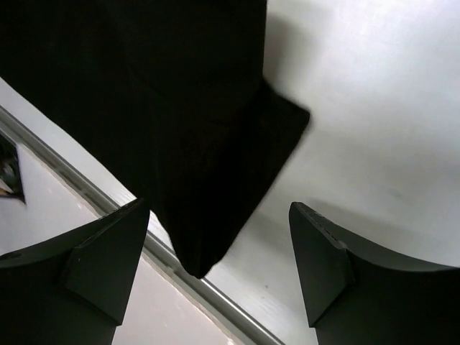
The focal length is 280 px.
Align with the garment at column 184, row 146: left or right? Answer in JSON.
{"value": "left"}

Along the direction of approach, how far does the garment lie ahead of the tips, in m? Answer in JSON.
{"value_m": 0.030}

